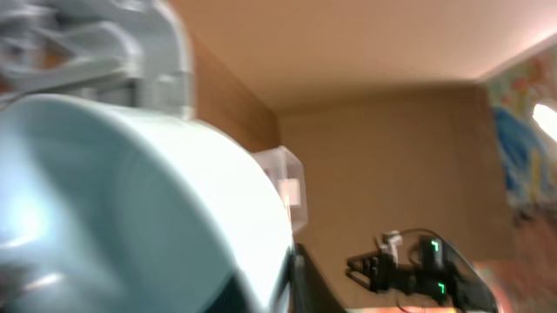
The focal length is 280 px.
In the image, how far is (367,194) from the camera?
104.8 centimetres

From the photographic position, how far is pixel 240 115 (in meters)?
0.67

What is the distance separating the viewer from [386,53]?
2.044ft

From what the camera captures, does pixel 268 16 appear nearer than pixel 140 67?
No

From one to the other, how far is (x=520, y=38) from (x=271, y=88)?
1.927ft

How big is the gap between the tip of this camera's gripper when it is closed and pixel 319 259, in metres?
1.07

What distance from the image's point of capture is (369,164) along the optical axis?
1.05m

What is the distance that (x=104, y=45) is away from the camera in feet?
0.70

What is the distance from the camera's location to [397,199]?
1.02 meters

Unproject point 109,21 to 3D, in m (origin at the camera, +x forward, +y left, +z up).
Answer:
(0.199, 0.121, 0.097)

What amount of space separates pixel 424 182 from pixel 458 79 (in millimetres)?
360

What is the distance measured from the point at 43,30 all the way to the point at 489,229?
4.021 ft

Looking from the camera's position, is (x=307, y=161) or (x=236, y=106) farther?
(x=307, y=161)

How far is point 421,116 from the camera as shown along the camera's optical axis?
39.80 inches

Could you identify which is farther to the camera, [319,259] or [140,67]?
[319,259]

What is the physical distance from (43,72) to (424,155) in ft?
3.51

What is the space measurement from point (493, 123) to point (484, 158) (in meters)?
0.12

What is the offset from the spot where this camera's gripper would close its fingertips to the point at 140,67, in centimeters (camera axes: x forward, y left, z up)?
(12.4, 10.8, 10.4)

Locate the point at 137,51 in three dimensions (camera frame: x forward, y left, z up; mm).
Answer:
(219, 110, 83)

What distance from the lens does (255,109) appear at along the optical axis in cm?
81.0

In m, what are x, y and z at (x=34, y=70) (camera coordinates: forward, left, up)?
(0.179, 0.157, 0.056)

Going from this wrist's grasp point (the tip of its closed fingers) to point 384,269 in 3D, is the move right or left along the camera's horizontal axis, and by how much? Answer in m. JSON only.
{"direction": "right", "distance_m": 0.232}

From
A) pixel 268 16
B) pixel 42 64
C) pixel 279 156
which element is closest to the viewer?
pixel 42 64

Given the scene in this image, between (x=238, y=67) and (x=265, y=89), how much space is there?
0.18 meters

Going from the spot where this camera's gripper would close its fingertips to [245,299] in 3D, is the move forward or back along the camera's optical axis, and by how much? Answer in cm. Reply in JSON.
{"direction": "back", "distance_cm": 3.5}

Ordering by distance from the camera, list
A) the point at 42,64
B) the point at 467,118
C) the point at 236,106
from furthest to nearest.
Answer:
the point at 467,118, the point at 236,106, the point at 42,64

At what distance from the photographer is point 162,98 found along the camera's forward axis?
0.709 ft
